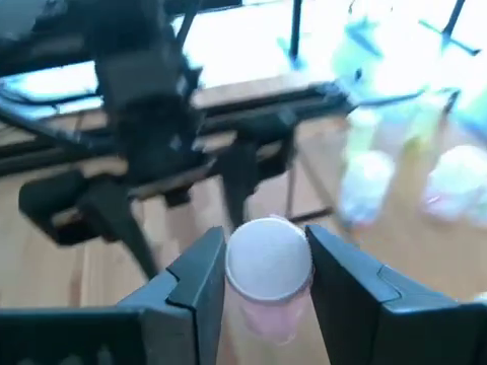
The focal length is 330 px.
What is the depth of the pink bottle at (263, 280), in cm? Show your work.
True size ~ 2.3 cm
Opposite edges: (227, 280), (311, 280)
Apparent size = 311 - 227 = 84 px
Depth = focal length * true size / apparent size = 330 * 2.3 / 84 = 9.0 cm
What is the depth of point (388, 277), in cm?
7.0
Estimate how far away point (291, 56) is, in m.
2.713
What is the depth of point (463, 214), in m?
0.293
